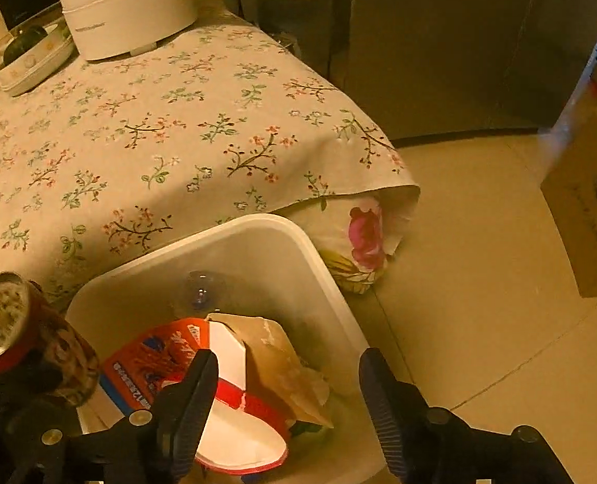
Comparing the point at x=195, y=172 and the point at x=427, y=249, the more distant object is the point at x=427, y=249.
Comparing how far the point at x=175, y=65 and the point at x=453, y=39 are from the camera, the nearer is the point at x=175, y=65.
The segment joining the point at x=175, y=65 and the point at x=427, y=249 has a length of 51 centimeters.
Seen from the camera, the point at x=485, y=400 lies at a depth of 42 centimeters.
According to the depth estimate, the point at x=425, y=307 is 50 centimeters from the camera.
